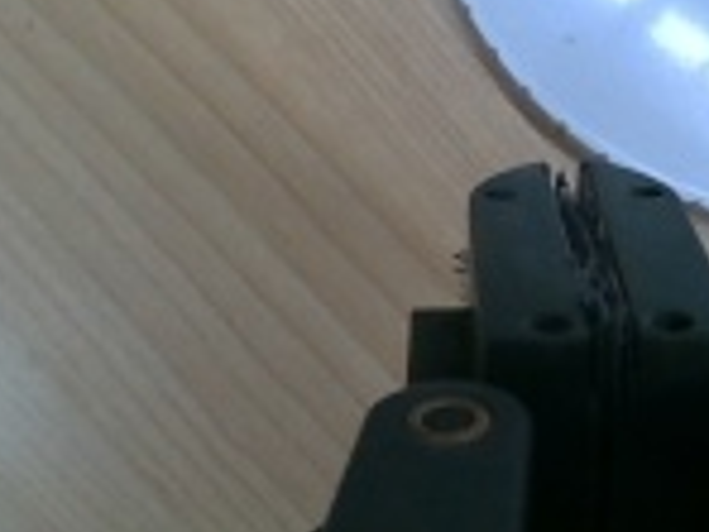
<question>Say whether the point at (586,107) is located less than 11cm from the camera that shot this. True or false?</question>
<answer>False.</answer>
<question>Let me check the distance from the point at (601,457) to the point at (582,486). Answer in cm.</question>
<answer>0.3</answer>
<question>What is the distance between the camera and the point at (601,457) in cm?</question>
<answer>8.2</answer>
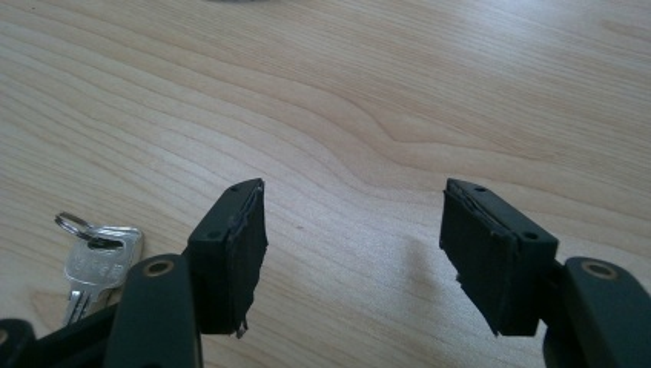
<question>Say whether the point at (326,129) is located less than 20cm from the camera that shot this. True or false?</question>
<answer>True.</answer>
<question>Let me check the distance from the point at (267,149) to the point at (69,36). Answer in cm.</question>
<answer>14.5</answer>
<question>What is the distance between the camera and the point at (267,149) in cm?</question>
<answer>15.0</answer>
